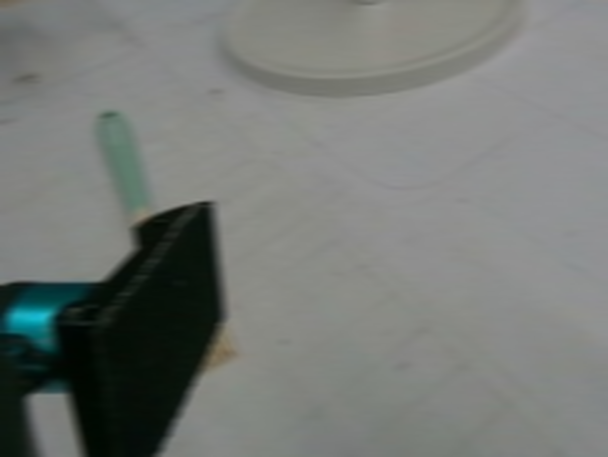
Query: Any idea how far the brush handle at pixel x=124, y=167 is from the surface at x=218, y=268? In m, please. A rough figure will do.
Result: 0.22 meters
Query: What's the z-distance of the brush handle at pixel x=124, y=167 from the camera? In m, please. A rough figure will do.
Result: 0.30 meters
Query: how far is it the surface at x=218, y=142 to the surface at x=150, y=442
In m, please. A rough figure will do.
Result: 0.24 meters
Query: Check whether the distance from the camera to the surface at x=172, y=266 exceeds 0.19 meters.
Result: nope
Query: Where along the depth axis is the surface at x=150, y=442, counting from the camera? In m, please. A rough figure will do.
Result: 0.08 meters
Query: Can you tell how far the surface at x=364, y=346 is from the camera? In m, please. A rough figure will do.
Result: 0.19 meters
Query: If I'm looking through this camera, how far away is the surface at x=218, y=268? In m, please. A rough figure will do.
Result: 0.10 meters
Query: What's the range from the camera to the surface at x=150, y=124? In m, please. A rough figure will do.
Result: 0.33 meters
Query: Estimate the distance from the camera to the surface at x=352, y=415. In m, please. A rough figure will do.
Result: 0.18 meters
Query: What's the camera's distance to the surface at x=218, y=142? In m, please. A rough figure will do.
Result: 0.30 meters
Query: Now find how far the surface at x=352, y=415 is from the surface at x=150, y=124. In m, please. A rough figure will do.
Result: 0.22 meters
